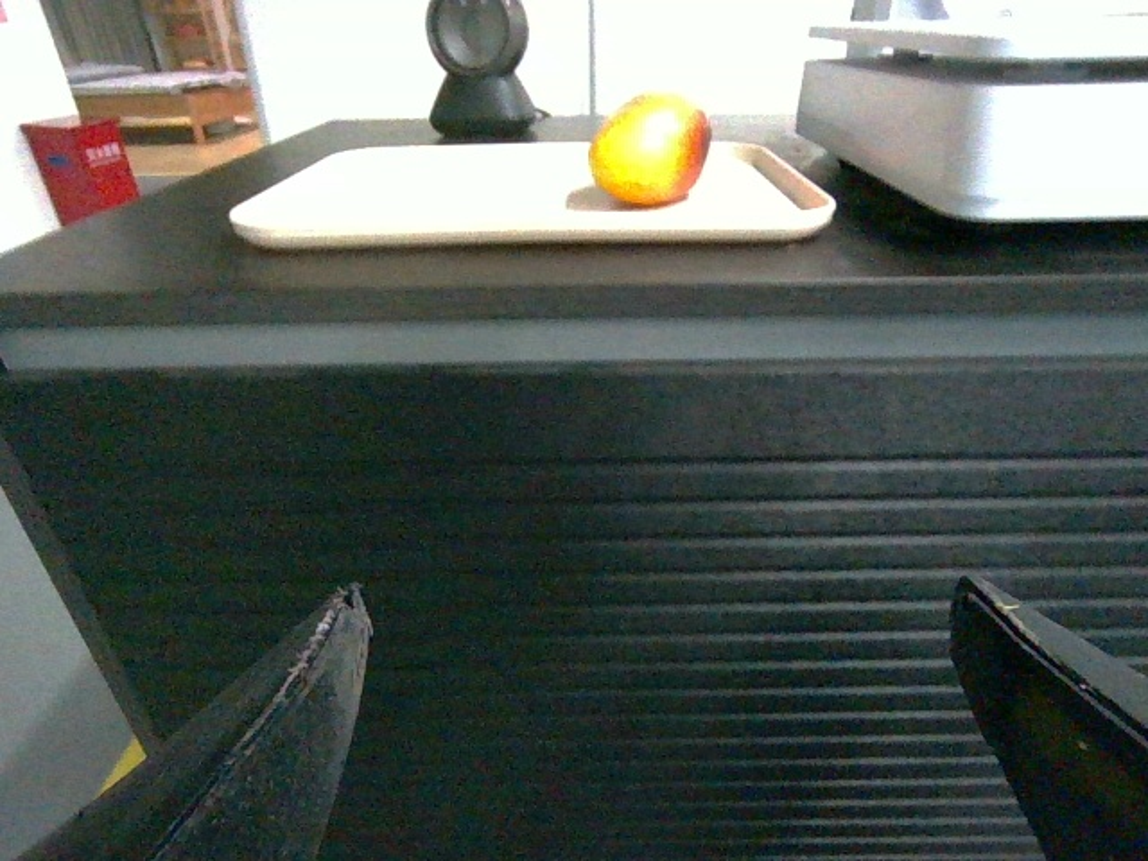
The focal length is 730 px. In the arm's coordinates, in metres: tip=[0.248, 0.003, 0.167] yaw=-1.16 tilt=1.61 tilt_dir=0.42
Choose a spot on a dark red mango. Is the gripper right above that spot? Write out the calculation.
Dark red mango: at (650, 149)
Going straight down, the gripper lands at: (644, 756)
Gap right in the picture ≈ 0.024 m
Gap up in the picture ≈ 0.333 m
Picture right, in the arm's axes = (cos(yaw), sin(yaw)) = (cos(-1.16), sin(-1.16)) = (0.399, -0.917)
Picture up, in the arm's axes = (-sin(yaw), cos(yaw)) = (0.917, 0.399)
Move = gap right × picture right + gap up × picture up = 0.024 × (0.399, -0.917) + 0.333 × (0.917, 0.399) = (0.315, 0.111) m
Target = tip + move = (0.248, 0.003) + (0.315, 0.111) = (0.563, 0.114) m
Length of the move = √(0.315² + 0.111²) = 0.334 m
Lined up (within 0.02 m)? 0.334 ≥ 0.02, so no
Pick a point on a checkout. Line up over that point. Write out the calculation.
Checkout: at (574, 521)
Going straight down, the gripper lands at: (644, 756)
Gap right in the picture ≈ -0.016 m
Gap up in the picture ≈ 0.217 m
Picture right, in the arm's axes = (cos(yaw), sin(yaw)) = (cos(-1.16), sin(-1.16)) = (0.399, -0.917)
Picture up, in the arm's axes = (-sin(yaw), cos(yaw)) = (0.917, 0.399)
Move = gap right × picture right + gap up × picture up = -0.016 × (0.399, -0.917) + 0.217 × (0.917, 0.399) = (0.193, 0.101) m
Target = tip + move = (0.248, 0.003) + (0.193, 0.101) = (0.441, 0.104) m
Length of the move = √(0.193² + 0.101²) = 0.218 m
Lined up already (within 0.02 m)? 0.218 ≥ 0.02, so no
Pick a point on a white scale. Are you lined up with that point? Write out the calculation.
White scale: at (980, 128)
Going straight down, the gripper lands at: (644, 756)
Gap right in the picture ≈ 0.156 m
Gap up in the picture ≈ 0.250 m
Picture right, in the arm's axes = (cos(yaw), sin(yaw)) = (cos(-1.16), sin(-1.16)) = (0.399, -0.917)
Picture up, in the arm's axes = (-sin(yaw), cos(yaw)) = (0.917, 0.399)
Move = gap right × picture right + gap up × picture up = 0.156 × (0.399, -0.917) + 0.250 × (0.917, 0.399) = (0.291, -0.043) m
Target = tip + move = (0.248, 0.003) + (0.291, -0.043) = (0.539, -0.040) m
Length of the move = √(0.291² + (-0.043)²) = 0.294 m
Lined up (within 0.02 m)? 0.294 ≥ 0.02, so no
